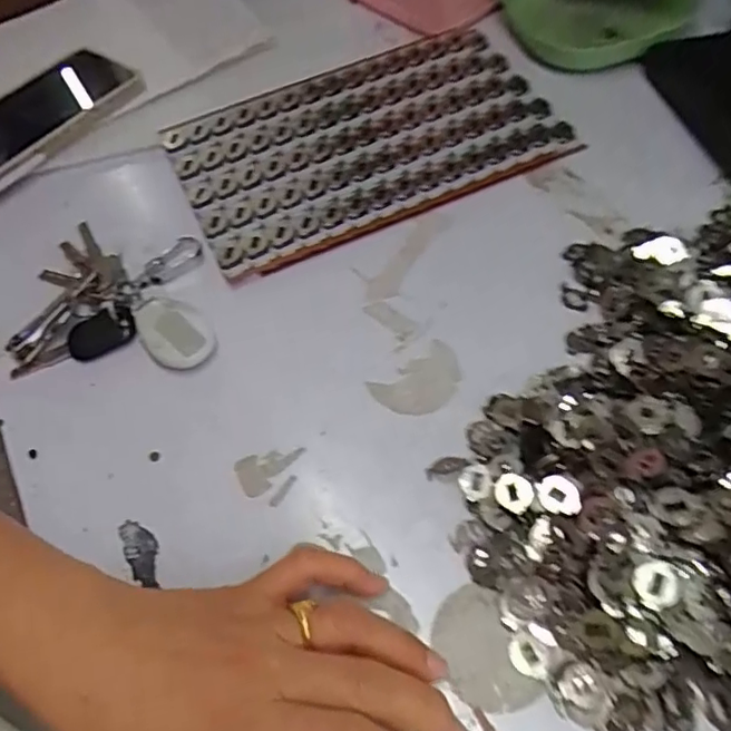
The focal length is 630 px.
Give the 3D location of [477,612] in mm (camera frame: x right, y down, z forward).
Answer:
(53, 116, 298)

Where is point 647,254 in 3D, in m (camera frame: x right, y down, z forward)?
(0.175, -0.069, 0.393)

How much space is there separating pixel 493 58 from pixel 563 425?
1.035ft

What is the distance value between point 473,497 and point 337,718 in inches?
4.91

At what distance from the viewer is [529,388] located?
1.170 ft

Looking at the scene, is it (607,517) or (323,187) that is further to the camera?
(323,187)

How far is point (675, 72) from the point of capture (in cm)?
48.4

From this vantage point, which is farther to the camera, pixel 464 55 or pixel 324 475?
pixel 464 55

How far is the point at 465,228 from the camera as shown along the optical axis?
0.419m

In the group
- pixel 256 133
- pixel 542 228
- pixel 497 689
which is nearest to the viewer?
pixel 497 689

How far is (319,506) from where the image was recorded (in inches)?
12.97

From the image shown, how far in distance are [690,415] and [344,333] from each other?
0.191 metres

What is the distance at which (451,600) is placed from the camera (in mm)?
301

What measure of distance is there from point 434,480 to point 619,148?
0.917 ft

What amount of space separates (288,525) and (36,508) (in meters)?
0.136

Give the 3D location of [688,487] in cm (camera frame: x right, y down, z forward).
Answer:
(14.5, 5.5, 28.5)

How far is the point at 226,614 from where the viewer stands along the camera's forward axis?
0.888 feet

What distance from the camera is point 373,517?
32.5cm

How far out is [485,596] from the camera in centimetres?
30.1

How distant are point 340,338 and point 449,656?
18.4 centimetres

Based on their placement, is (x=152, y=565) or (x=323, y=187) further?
(x=323, y=187)

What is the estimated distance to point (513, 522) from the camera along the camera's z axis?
1.015 ft

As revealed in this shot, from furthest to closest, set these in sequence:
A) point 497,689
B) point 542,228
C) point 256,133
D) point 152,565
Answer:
point 256,133 → point 542,228 → point 152,565 → point 497,689
